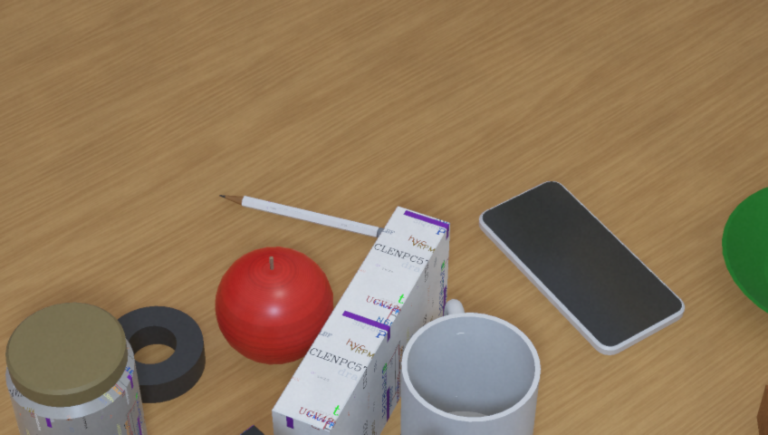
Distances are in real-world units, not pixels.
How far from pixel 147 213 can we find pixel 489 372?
30.2 centimetres

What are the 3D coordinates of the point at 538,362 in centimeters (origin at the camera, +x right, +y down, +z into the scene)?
(9.0, 8.4, 93.4)

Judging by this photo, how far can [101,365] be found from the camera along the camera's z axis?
0.89m

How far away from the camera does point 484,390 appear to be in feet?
3.30

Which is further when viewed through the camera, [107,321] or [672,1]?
[672,1]

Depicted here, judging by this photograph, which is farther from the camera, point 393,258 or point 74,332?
point 393,258

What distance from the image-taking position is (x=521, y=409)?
0.91 meters

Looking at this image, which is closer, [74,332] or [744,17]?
[74,332]

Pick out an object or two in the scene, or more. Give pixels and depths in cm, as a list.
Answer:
- jar (73,373): 88.4 cm
- phone (581,267): 110.6 cm

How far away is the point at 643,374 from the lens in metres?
1.05

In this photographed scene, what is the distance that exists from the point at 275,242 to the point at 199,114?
148mm

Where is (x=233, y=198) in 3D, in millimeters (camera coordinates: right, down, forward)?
(-109, -14, 1155)

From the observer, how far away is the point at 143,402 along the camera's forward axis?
1.03 m

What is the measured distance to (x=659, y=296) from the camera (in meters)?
1.09

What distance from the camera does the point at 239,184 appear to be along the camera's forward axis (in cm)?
117.3

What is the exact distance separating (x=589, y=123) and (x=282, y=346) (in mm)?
337

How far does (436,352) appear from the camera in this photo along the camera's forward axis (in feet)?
3.20

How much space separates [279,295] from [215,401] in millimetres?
86
